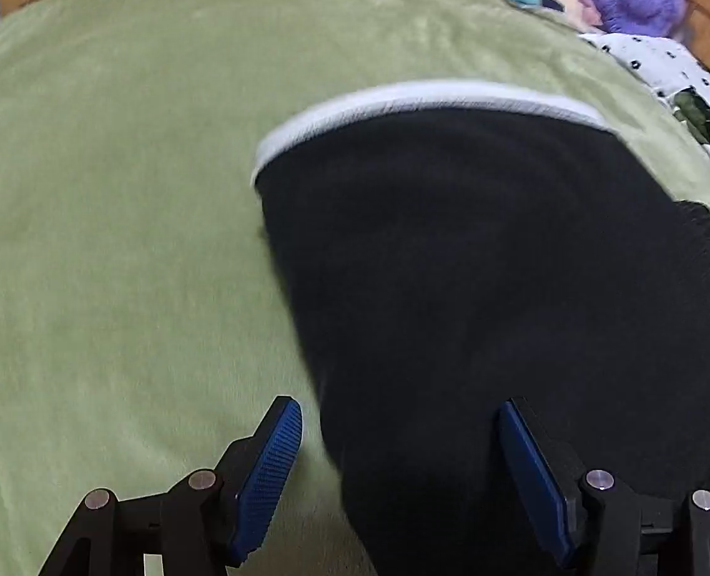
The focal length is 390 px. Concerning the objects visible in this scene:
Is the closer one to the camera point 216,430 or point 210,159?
point 216,430

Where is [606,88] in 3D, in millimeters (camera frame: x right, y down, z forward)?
(412, -349, 484)

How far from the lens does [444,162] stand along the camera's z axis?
0.174 meters

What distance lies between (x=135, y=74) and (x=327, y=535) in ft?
1.438

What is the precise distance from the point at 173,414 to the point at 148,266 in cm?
8.8

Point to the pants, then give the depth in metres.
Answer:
(499, 277), 0.151 metres

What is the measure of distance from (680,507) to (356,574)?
0.440ft

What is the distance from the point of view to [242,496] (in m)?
0.072

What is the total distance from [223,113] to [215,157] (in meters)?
0.060

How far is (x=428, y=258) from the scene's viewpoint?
0.499ft

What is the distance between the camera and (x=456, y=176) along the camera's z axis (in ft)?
0.561

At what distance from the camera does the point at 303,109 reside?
298mm

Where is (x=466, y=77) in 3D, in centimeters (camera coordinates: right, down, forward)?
(12.0, -24.3, 38.0)

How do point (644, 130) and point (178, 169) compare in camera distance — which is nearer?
point (178, 169)

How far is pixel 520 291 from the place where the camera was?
15.0cm

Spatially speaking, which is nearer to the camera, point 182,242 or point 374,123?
point 374,123

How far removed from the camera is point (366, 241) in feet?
0.523

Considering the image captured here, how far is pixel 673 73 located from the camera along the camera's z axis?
56.3 cm
